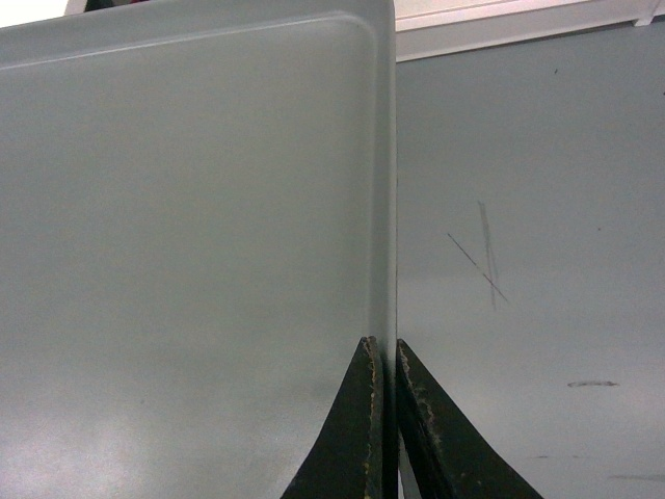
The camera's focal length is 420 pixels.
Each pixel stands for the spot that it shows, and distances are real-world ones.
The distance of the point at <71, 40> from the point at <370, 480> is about 24 cm.
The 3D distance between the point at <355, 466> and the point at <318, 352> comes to 5 cm.
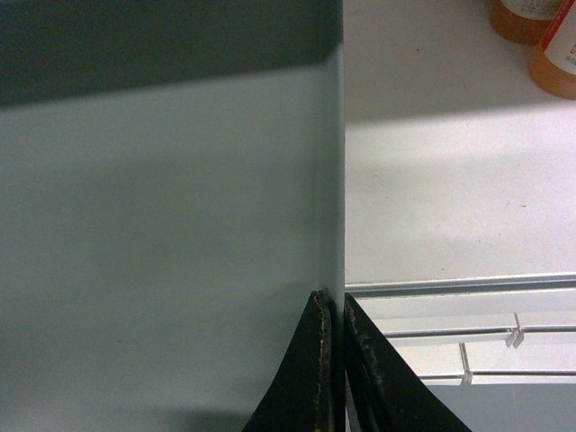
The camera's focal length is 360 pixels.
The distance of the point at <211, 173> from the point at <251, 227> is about 3 cm.
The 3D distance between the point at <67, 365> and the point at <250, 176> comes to 8 cm.
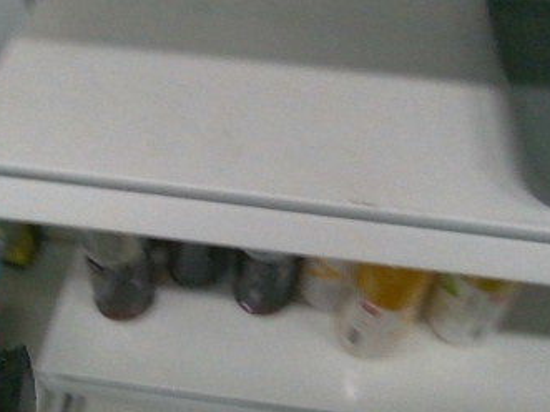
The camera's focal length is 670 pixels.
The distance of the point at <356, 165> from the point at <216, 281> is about 32 cm.
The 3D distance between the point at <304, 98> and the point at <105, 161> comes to 14 cm.
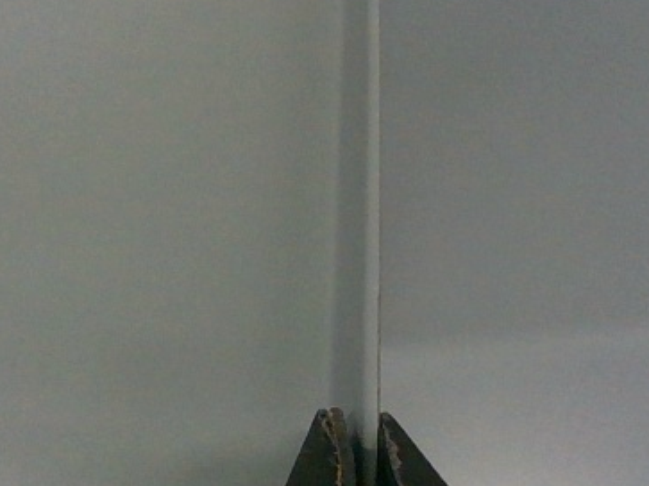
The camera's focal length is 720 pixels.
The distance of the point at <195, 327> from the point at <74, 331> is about 2 cm.
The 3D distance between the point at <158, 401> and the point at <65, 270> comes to 3 cm.
